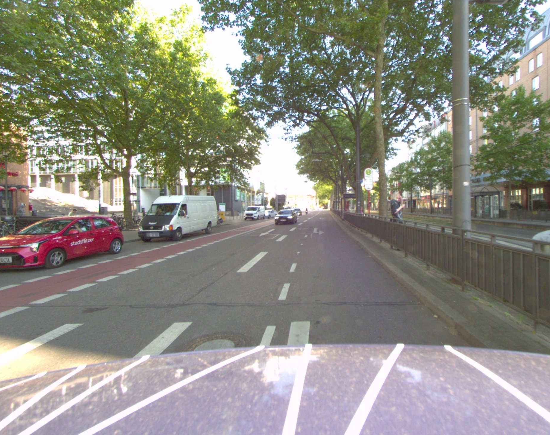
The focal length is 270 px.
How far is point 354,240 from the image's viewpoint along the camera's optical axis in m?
11.6

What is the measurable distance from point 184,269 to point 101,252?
4.09 metres

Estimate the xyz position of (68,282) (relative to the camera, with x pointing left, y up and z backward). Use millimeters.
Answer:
(5000, -1588, -7467)

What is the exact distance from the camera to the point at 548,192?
3019 cm

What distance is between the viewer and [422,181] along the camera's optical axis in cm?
4474

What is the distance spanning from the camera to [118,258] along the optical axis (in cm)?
1087

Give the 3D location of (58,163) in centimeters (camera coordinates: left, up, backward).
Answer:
(1484, 383, -2101)

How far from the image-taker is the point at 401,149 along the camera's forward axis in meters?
40.2

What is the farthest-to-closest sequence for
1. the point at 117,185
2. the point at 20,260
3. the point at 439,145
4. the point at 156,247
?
1. the point at 117,185
2. the point at 439,145
3. the point at 156,247
4. the point at 20,260

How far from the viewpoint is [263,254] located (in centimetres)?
1008

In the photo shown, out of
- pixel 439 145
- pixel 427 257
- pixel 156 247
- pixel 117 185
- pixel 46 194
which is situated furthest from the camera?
pixel 117 185

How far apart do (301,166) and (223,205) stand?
2320 centimetres

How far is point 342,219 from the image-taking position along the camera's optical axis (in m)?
28.5

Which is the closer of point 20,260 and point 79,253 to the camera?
point 20,260

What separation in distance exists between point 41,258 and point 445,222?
91.5 feet

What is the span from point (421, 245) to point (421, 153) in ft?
146

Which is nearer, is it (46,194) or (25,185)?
(25,185)

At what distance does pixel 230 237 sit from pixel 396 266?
11452mm

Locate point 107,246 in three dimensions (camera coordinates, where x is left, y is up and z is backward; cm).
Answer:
(589, -102, -1067)

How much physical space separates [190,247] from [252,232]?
7138 mm

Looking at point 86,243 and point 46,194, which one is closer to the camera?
point 86,243

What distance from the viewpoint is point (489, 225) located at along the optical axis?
19.7 metres

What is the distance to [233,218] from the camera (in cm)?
4180
